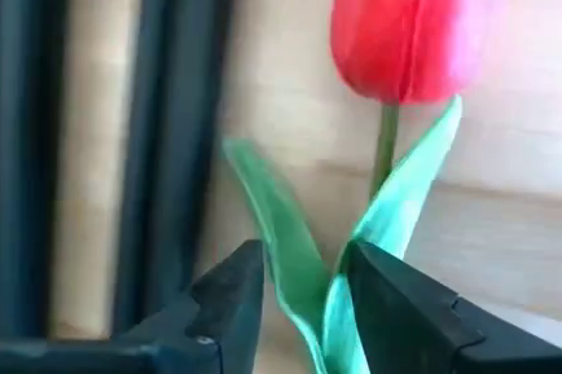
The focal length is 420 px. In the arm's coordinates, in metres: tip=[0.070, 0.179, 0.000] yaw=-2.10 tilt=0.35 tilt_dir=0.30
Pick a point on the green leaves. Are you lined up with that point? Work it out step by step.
Green leaves: at (321, 291)
Spot straight below the gripper: (296, 262)
Error right in the image ≈ 0.007 m
Error up in the image ≈ -0.006 m
Image right, in the arm's axes = (cos(yaw), sin(yaw)) = (cos(-2.10), sin(-2.10)) = (-0.505, -0.863)
Image up, in the arm's axes = (-sin(yaw), cos(yaw)) = (0.863, -0.505)
Move = error right × image right + error up × image up = 0.007 × (-0.505, -0.863) + (-0.006) × (0.863, -0.505) = (-0.009, -0.003) m
Goal = tip + move = (0.070, 0.179) + (-0.009, -0.003) = (0.061, 0.176) m
Length of the move = √((-0.009)² + (-0.003)²) = 0.009 m
Lined up (within 0.02 m)? 0.009 < 0.02, so yes
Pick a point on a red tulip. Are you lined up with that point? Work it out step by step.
Red tulip: at (402, 23)
Spot straight below the gripper: (296, 262)
Error right in the image ≈ 0.023 m
Error up in the image ≈ 0.055 m
Image right, in the arm's axes = (cos(yaw), sin(yaw)) = (cos(-2.10), sin(-2.10)) = (-0.505, -0.863)
Image up, in the arm's axes = (-sin(yaw), cos(yaw)) = (0.863, -0.505)
Move = error right × image right + error up × image up = 0.023 × (-0.505, -0.863) + 0.055 × (0.863, -0.505) = (0.036, -0.048) m
Goal = tip + move = (0.070, 0.179) + (0.036, -0.048) = (0.106, 0.131) m
Length of the move = √(0.036² + (-0.048)²) = 0.060 m
Lined up (within 0.02 m)? 0.060 ≥ 0.02, so no
